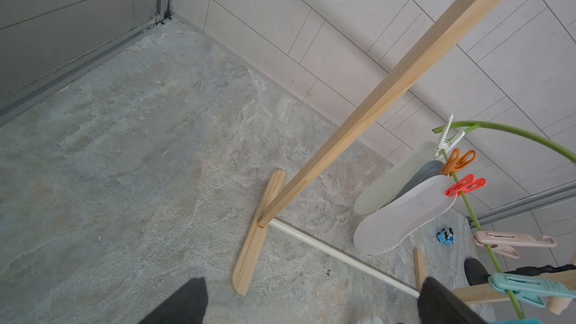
Straight-line range from the fingertips to the red clothespin: 28.5 centimeters.
